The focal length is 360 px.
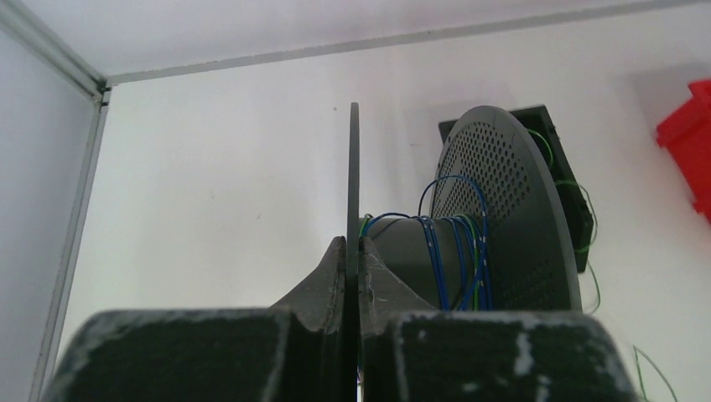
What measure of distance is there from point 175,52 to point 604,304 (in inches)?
26.56

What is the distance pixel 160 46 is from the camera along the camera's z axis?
0.545 metres

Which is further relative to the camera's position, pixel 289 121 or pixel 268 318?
pixel 289 121

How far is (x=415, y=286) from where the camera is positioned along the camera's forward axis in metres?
0.163

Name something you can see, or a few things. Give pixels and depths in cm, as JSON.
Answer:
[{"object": "black square housing", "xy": [557, 151], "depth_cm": 37.6}, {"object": "perforated grey flange", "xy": [503, 193], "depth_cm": 15.5}, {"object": "round hub", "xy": [398, 251], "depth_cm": 17.1}]

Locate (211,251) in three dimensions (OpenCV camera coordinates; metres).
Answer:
(-0.183, 0.062, 0.451)

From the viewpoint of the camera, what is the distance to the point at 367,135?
0.496m

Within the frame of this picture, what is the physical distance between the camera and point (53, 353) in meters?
0.436

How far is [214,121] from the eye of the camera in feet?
1.727

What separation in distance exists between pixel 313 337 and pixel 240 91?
56.0 centimetres

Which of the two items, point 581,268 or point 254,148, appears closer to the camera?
point 581,268

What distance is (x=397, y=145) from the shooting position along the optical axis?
48.5 cm

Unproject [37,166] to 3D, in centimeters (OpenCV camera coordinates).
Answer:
(-44.0, -4.9, 49.1)

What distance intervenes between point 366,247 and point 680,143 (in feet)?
1.622

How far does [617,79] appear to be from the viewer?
494 millimetres

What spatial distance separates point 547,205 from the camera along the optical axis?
0.122m

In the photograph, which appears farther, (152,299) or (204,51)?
(204,51)

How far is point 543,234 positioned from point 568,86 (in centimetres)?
46.9
